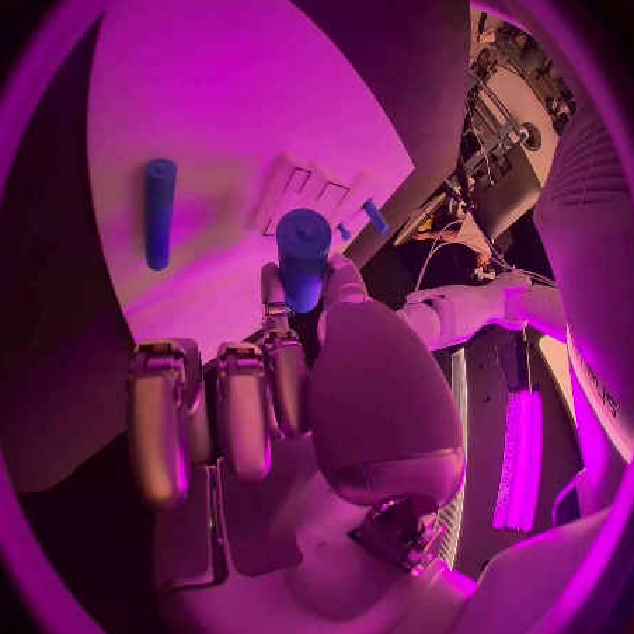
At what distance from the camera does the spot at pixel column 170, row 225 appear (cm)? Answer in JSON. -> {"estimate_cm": 7.5}
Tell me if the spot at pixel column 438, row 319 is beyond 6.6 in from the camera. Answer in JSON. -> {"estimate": true}
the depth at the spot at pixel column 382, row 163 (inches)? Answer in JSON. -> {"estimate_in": 7.7}
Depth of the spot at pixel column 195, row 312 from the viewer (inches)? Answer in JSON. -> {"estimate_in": 6.9}
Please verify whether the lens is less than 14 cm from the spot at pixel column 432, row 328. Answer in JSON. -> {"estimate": false}
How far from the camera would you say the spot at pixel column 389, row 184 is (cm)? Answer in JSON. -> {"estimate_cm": 26.3}
